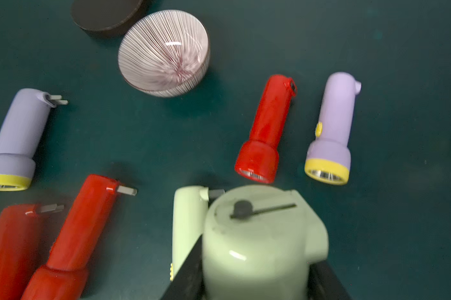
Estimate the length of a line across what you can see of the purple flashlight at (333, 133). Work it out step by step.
Actual size ~ 12.7 cm
Opposite edges: (324, 182), (346, 73)
Size in pixels = sqrt((346 - 324)**2 + (182 - 73)**2) = 111 px
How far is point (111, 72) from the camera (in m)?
0.34
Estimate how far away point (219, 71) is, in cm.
32.3
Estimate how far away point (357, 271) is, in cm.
22.5
